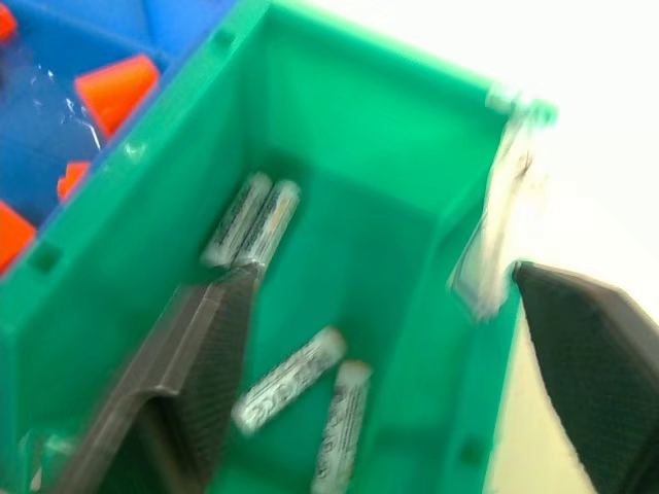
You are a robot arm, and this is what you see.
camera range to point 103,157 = 10.4 cm.
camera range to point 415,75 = 13.8 cm.
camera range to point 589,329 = 6.9 cm.
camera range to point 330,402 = 16.4 cm.
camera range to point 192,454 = 6.1 cm.
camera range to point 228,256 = 17.2 cm.
